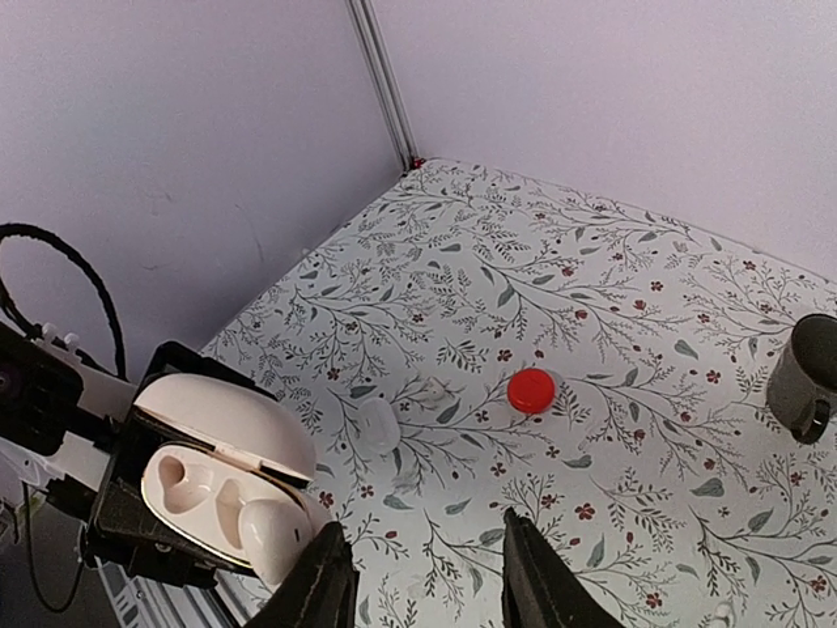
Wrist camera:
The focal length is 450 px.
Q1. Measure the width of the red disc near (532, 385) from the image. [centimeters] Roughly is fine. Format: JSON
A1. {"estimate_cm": 5}

